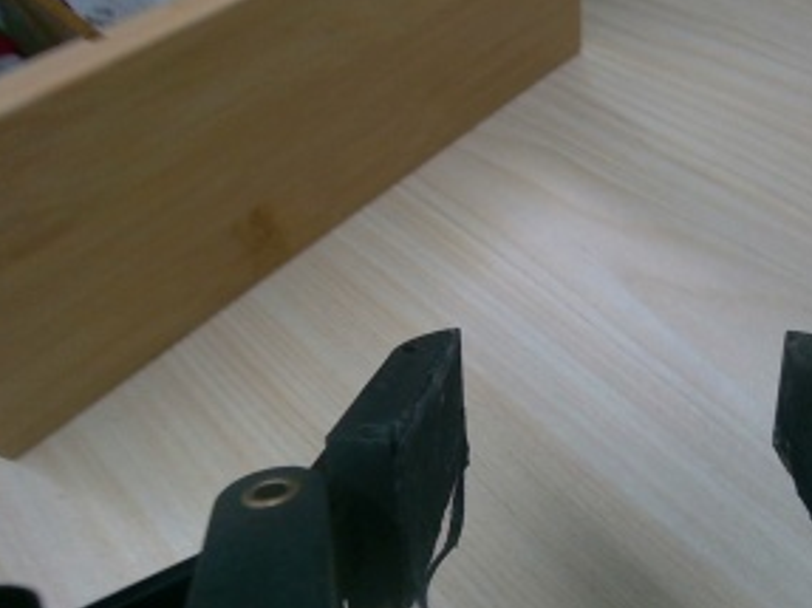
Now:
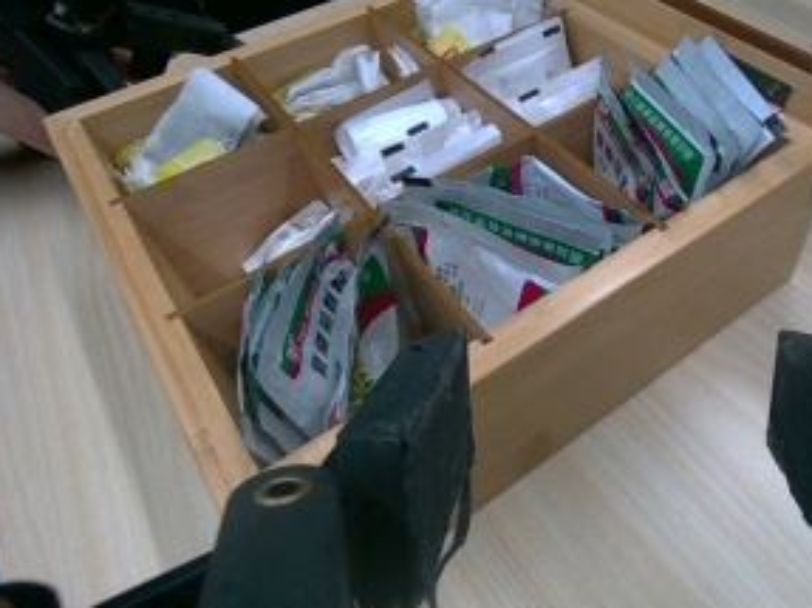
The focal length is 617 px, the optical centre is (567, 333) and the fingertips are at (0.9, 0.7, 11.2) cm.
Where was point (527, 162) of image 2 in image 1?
out of view
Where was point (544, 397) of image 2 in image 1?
[234, 147]
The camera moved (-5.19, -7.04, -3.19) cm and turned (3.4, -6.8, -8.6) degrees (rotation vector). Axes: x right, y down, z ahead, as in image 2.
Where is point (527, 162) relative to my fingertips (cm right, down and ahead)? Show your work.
Match in image 1: out of view, so can't triangulate
Depth by eye ≈ 22.6 cm
Right of the camera = (x - centre x) · depth / focal length = (527 - 567) · 22.6 / 617 = -1.5 cm
Down from the camera = (y - centre y) · depth / focal length = (162 - 333) · 22.6 / 617 = -6.3 cm
From the fingertips = (right, down, depth) - fingertips = (-1.5, -6.3, 22.6) - (0.9, 0.7, 11.2) = (-2.4, -7.0, 11.4) cm
Would closing now pinch that exact spot? no
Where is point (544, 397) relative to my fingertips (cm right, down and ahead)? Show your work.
Match in image 1: (234, 147)
Lens distortion: small
With the camera's turn undone = (234, 147) rotated by (-3.4, 6.8, 8.6) degrees = (354, 156)
Disparity in y = 156 - 397 = -241 px
Pixels from centre = 156 - 333 = -177 px
Depth = (focal length · move down - pixels from centre · move ahead) / disparity = (617 · (-7.04) - (-177) · (-3.19)) / (-241) = (-4343.68 - 564.63) / (-241) = -4908.31 / (-241) = 20.4 cm
Right of the camera = (x - centre x) · depth / focal length = (544 - 567) · 20.4 / 617 = -0.8 cm
Down from the camera = (y - centre y) · depth / focal length = (397 - 333) · 20.4 / 617 = 2.1 cm
From the fingertips = (right, down, depth) - fingertips = (-0.8, 2.1, 20.4) - (0.9, 0.7, 11.2) = (-1.7, 1.4, 9.2) cm
Would closing now pinch that exact spot? no
